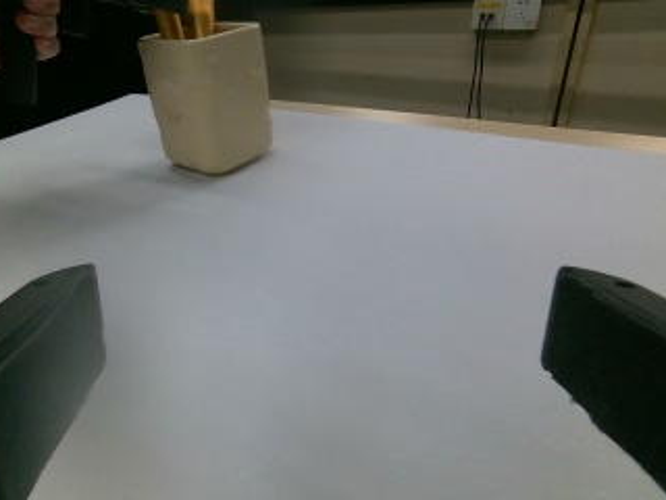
**Question:** Estimate the cup at column 211, row 98's real width, not how big it looks in the image. [m] Answer in JSON.
**Answer:** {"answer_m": 0.098}

